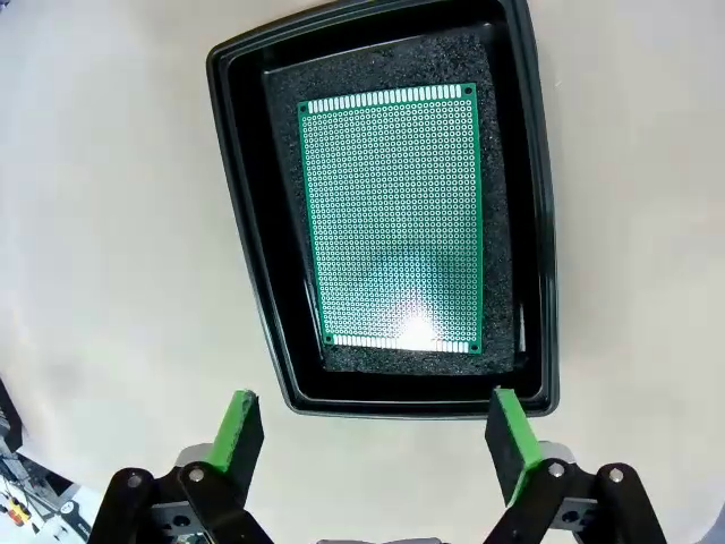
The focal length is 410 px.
The green PCB narrower than 4 cm? Yes or no? Answer: no
vertically in the picture, does the black tray near [333, 28] go down or up to reach the green PCB? Answer: down
